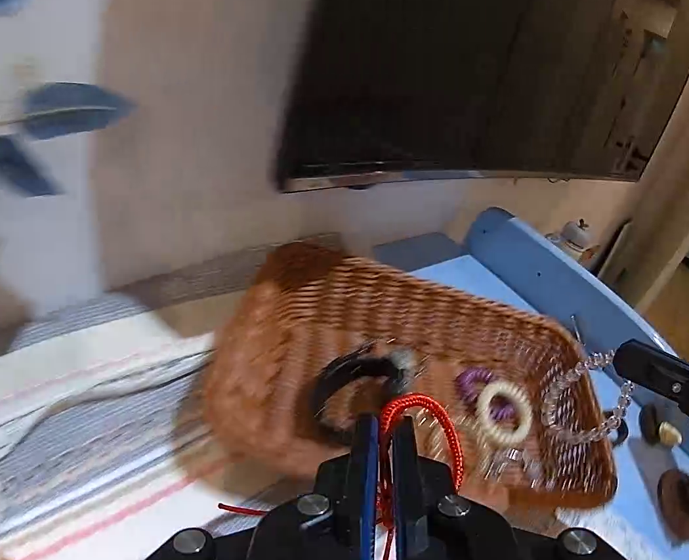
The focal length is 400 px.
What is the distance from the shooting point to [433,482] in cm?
8.6

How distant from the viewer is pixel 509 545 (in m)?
0.060

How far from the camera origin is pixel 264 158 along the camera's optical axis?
31.9 centimetres

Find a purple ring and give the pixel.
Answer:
(474,381)

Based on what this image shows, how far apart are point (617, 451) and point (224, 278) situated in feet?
1.398

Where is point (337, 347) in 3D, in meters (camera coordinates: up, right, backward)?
(-0.056, -0.006, -0.335)

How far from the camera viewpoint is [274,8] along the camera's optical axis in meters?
0.233

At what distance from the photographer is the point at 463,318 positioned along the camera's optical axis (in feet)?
1.140

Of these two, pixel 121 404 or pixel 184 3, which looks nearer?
pixel 184 3

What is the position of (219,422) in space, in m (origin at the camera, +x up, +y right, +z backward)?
(-0.074, -0.069, -0.201)

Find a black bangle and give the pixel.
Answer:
(339, 384)

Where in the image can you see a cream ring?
(503,407)

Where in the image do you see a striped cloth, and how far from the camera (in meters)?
(84, 476), 0.206 meters

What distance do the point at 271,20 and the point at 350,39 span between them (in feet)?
0.337

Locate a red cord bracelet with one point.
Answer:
(424, 417)

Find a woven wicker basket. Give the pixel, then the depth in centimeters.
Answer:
(326,312), 35.2 centimeters

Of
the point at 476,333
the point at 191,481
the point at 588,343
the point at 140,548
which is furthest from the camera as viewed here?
the point at 588,343

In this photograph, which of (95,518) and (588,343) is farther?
(588,343)

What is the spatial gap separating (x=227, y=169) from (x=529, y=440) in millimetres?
334

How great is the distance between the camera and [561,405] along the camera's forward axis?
0.304 meters

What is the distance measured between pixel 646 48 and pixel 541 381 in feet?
1.604

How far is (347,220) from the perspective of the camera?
434 millimetres

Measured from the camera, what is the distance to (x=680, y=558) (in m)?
0.218
